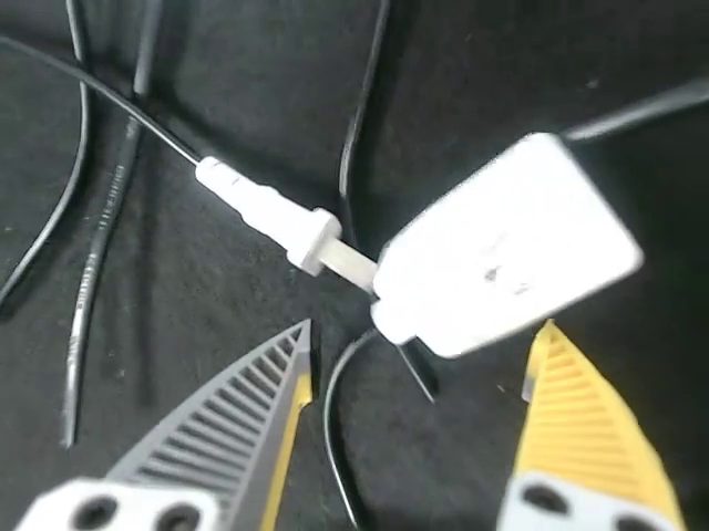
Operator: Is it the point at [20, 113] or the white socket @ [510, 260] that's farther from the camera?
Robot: the point at [20, 113]
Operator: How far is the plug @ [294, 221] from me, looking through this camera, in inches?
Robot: roughly 4.7 in
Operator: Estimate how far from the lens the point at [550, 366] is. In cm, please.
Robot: roughly 10.8 cm
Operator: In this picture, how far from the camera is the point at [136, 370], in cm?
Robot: roughly 16.0 cm
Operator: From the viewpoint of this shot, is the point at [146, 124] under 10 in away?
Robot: yes
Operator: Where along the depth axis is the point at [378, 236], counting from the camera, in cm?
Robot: roughly 13.6 cm
